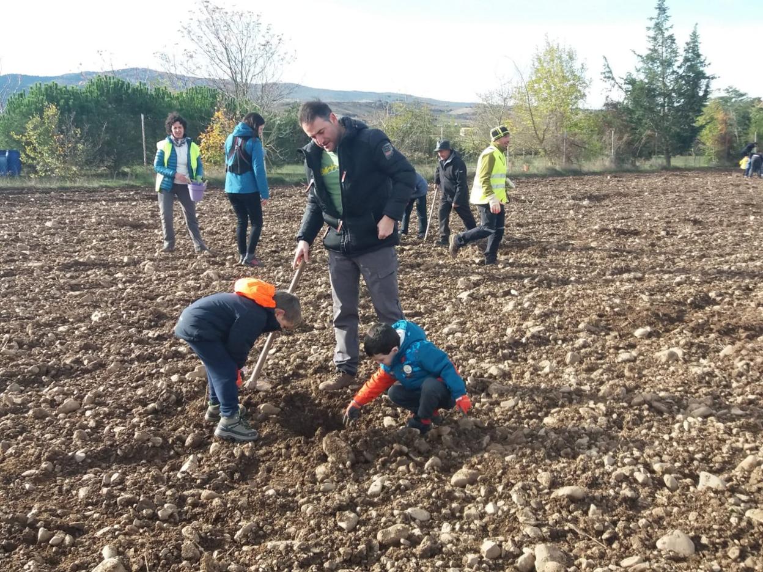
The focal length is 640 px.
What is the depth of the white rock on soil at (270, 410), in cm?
427.7
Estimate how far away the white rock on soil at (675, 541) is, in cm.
285.5
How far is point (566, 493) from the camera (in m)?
3.27
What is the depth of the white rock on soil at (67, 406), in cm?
438.3
